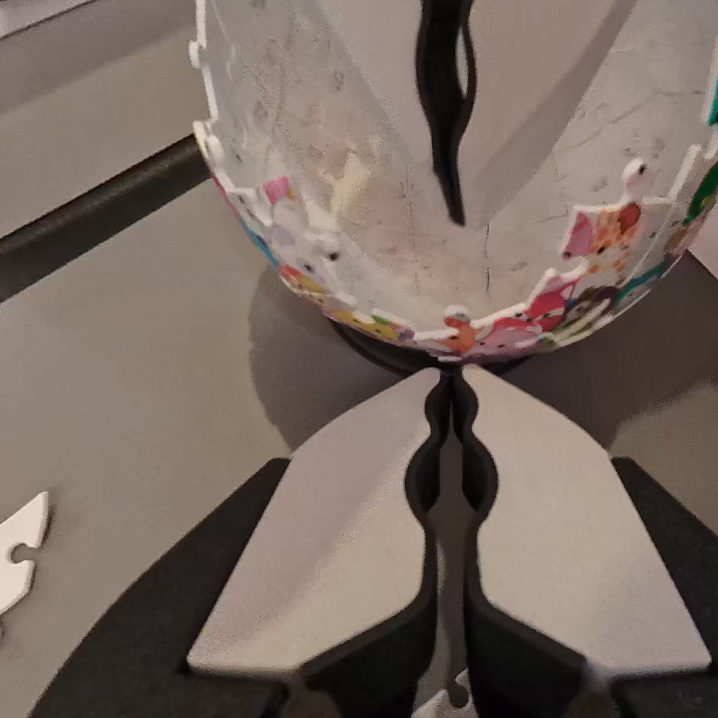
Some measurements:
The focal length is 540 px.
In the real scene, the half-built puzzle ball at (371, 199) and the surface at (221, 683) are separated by 14 cm, point to point.
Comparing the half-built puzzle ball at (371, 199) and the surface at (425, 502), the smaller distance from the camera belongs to the surface at (425, 502).
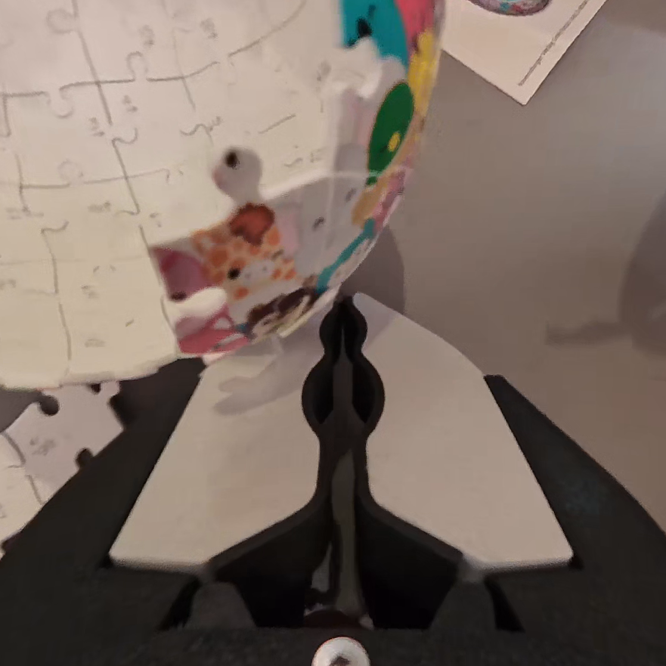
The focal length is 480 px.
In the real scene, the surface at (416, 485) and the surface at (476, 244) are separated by 11 cm, point to point.
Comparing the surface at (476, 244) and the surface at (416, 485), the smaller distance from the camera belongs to the surface at (416, 485).
